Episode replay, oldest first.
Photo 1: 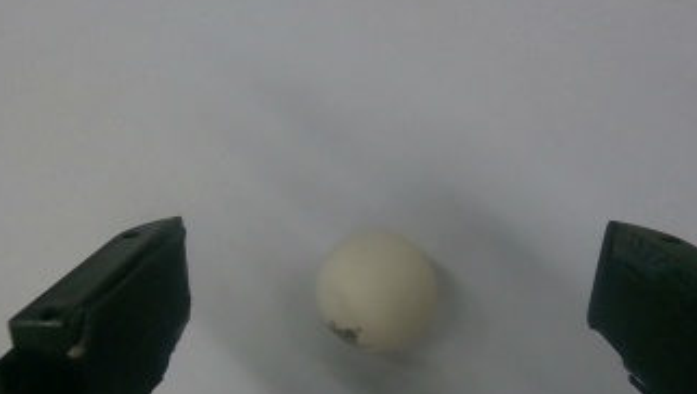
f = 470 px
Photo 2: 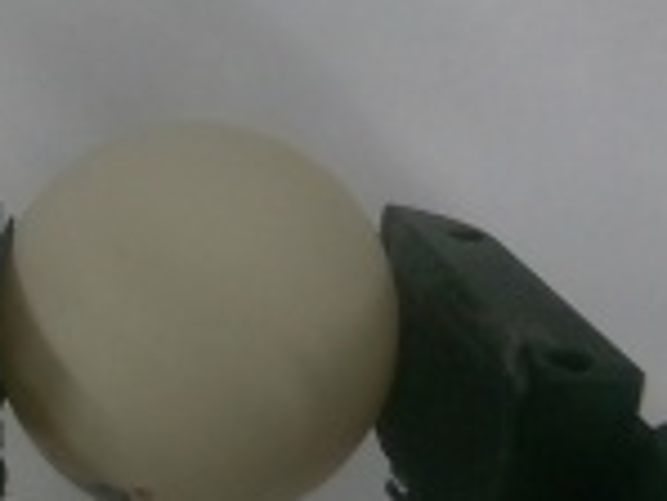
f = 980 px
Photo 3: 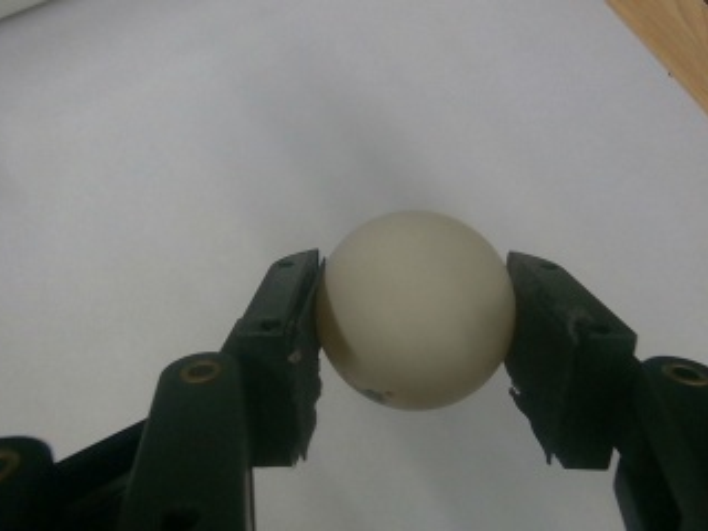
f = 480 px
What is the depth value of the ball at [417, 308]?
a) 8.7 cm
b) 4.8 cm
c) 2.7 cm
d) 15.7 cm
a
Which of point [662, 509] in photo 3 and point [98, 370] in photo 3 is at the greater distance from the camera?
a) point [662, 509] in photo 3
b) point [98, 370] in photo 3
b
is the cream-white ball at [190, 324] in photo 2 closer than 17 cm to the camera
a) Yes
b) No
a
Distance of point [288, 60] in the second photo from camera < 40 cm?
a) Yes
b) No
a
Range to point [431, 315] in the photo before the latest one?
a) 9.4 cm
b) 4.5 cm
a
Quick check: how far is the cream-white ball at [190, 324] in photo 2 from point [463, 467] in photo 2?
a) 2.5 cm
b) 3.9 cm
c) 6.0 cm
a
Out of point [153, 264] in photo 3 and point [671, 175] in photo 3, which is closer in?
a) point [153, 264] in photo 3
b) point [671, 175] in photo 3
a
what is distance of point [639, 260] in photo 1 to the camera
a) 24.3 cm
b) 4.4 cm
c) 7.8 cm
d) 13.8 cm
c
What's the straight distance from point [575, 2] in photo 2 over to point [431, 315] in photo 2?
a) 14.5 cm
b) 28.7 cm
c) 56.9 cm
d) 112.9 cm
a
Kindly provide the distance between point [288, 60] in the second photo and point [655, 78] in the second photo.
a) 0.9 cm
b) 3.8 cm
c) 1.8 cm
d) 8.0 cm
d
